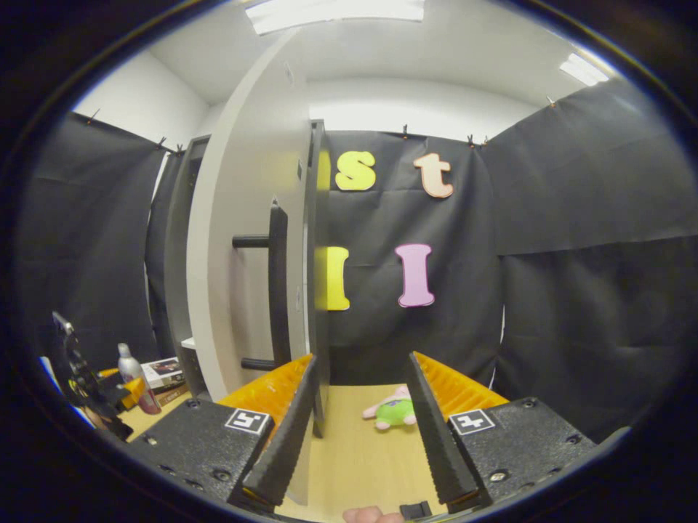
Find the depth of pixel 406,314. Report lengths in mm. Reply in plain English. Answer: Around 991 mm.
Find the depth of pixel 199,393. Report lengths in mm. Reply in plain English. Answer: Around 473 mm.
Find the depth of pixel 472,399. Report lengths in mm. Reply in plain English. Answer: Around 75 mm.
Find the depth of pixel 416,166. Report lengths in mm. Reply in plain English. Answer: Around 1027 mm.
